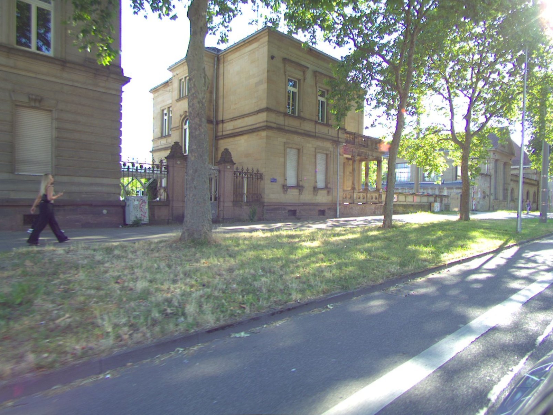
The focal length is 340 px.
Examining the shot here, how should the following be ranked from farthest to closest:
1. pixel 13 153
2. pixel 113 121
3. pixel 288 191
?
pixel 288 191 → pixel 113 121 → pixel 13 153

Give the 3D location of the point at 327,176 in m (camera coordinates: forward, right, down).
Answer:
(21.41, 3.16, -1.87)

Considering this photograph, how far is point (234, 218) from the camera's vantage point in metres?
16.4

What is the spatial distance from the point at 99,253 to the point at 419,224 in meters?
14.6

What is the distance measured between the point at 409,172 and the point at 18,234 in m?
52.6

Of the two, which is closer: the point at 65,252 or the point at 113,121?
the point at 65,252

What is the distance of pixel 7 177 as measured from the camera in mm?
10237

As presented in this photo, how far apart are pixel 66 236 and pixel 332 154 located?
16.2m

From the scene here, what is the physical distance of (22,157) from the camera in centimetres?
1072

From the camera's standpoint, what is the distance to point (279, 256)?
25.4 ft

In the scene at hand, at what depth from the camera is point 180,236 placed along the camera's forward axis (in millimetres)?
8382

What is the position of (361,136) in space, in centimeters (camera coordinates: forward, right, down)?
(2414, 589, -475)

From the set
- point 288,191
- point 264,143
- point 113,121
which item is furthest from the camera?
point 288,191

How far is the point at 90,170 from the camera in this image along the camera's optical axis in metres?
11.8

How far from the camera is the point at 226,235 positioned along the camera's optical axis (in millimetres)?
9835

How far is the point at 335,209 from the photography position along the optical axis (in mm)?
21908

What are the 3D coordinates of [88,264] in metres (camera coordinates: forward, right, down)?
(5.91, -3.32, 0.96)

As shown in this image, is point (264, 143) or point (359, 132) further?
point (359, 132)

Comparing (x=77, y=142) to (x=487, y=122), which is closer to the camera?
(x=77, y=142)

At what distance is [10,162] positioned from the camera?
33.7 feet

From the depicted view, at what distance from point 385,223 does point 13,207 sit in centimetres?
1423

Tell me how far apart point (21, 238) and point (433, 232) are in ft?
44.8

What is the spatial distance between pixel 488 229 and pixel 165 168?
14661 mm
